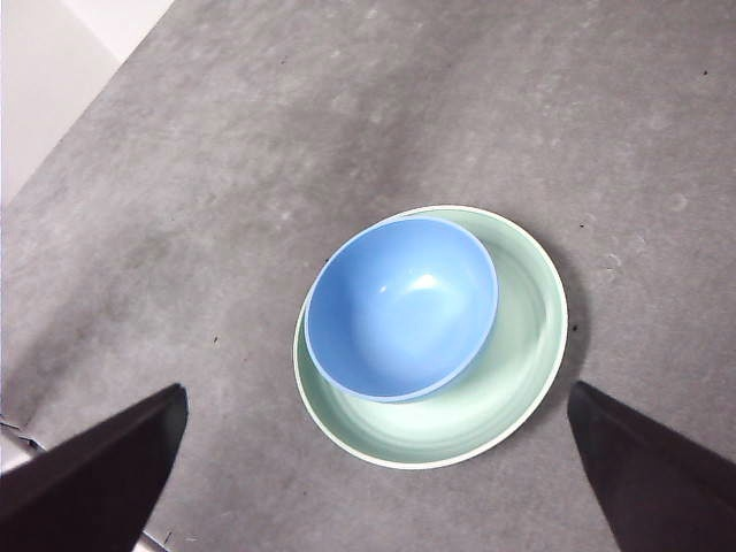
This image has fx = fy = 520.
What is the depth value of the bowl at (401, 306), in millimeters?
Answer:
406 millimeters
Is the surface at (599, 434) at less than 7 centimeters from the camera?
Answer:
nope
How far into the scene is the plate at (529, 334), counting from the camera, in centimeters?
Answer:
35.8 centimeters
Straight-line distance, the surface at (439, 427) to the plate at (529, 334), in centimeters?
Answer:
8.9 centimeters
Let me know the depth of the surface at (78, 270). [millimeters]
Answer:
594 millimeters
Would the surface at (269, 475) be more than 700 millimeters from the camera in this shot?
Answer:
nope
